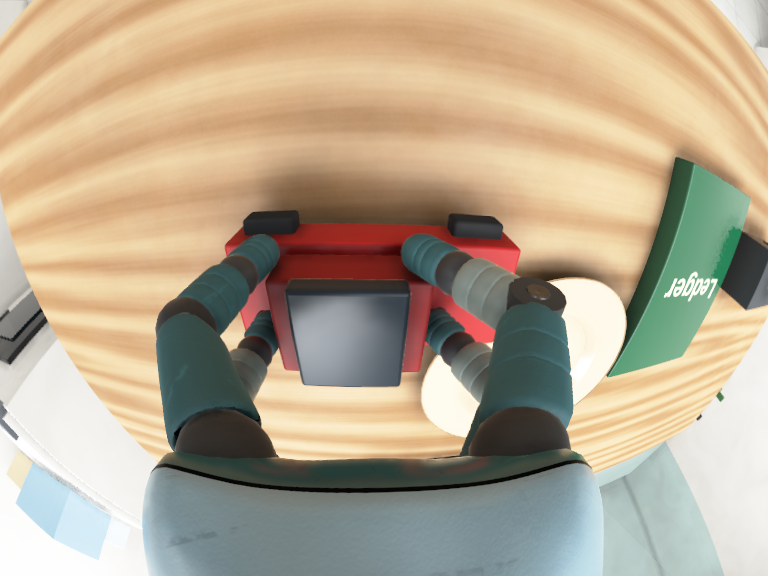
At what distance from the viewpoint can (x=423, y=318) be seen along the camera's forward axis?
4.69 inches

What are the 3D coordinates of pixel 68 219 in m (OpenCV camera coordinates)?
(-0.265, -0.058, 0.146)

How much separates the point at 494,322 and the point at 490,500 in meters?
0.059

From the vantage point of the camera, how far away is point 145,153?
0.439ft

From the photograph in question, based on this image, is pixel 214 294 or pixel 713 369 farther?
pixel 713 369

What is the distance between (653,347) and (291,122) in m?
0.377

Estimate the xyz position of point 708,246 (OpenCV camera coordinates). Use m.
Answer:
(0.304, -0.039, 0.159)

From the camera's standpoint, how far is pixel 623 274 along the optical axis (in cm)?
19.7

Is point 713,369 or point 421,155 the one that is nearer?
point 421,155

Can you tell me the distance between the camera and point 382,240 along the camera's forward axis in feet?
0.425

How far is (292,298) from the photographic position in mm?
102

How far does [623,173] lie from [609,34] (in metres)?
0.099

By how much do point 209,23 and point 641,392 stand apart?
607 mm

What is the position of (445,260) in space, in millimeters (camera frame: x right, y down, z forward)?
(20, -9, 97)

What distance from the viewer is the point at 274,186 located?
156 mm

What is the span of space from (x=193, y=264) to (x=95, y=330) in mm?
184

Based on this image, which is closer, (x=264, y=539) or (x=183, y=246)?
(x=264, y=539)

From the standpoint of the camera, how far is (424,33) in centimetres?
11.4

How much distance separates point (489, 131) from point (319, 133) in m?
0.093

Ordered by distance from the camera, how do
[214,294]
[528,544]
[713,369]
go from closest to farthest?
[528,544] → [214,294] → [713,369]

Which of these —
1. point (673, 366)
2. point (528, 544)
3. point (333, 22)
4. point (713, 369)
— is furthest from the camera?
point (713, 369)

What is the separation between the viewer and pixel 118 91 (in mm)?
107

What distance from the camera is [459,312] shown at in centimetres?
14.9
